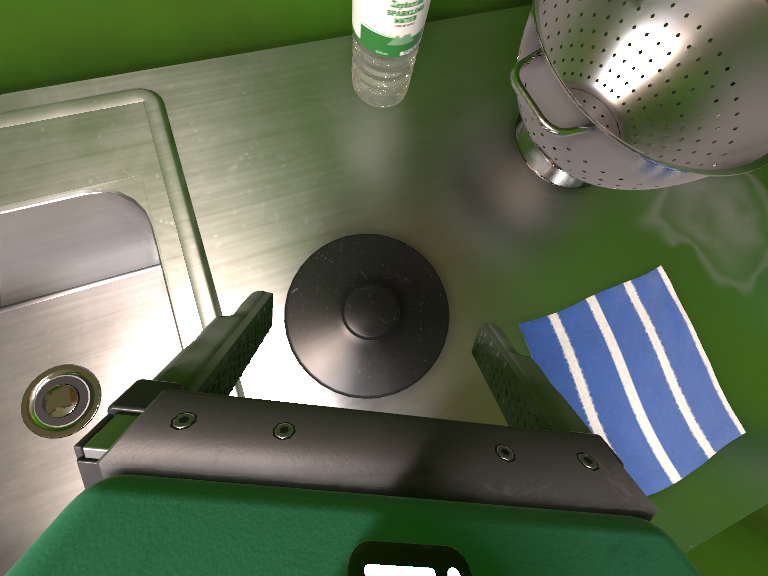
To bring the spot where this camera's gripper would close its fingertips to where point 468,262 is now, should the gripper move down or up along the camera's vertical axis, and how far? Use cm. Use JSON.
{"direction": "up", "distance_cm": 4.6}

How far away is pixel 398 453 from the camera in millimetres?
65

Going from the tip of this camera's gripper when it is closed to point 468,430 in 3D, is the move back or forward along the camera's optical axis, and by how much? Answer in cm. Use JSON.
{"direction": "back", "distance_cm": 8.9}

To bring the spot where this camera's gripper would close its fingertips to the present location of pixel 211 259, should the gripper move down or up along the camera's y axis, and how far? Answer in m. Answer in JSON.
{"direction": "up", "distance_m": 0.046}

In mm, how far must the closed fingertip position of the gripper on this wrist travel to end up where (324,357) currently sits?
109

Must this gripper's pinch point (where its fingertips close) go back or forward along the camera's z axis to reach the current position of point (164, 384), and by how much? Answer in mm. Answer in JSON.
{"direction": "back", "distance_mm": 80}

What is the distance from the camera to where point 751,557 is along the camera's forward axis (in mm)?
863

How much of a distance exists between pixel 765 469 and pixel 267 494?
50.9 cm

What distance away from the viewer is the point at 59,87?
29.4 cm

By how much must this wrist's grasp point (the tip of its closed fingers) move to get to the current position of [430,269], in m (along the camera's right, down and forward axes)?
(0.047, -0.037, 0.117)

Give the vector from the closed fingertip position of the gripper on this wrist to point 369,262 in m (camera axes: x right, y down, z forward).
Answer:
(-0.010, -0.042, 0.110)

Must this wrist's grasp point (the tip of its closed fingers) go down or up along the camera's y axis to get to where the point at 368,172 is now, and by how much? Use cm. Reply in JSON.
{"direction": "up", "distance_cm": 14.1}

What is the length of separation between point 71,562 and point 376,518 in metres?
0.042

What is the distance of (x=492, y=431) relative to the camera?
0.076 meters

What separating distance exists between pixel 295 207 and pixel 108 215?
0.198 m

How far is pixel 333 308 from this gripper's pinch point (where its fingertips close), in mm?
106

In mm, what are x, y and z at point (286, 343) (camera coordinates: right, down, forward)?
(-89, 51, 276)

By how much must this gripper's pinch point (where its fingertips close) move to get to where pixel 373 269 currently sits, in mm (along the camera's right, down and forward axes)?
(-6, -36, 109)

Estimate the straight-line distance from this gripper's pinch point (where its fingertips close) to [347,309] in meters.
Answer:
0.091

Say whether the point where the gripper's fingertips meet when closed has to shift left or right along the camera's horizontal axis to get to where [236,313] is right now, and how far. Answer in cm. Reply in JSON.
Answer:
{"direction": "left", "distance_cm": 6.0}
